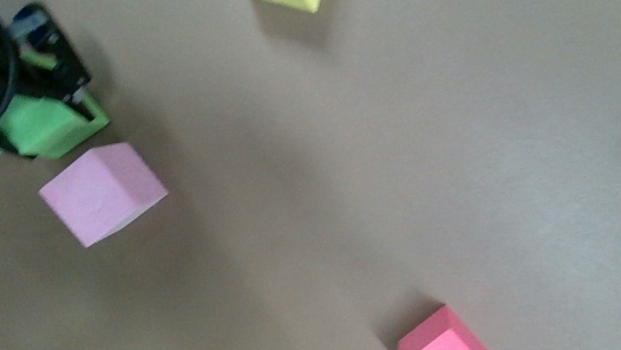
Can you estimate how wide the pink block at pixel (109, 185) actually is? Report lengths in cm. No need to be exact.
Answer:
9 cm.
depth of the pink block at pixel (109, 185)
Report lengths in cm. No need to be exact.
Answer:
38 cm.
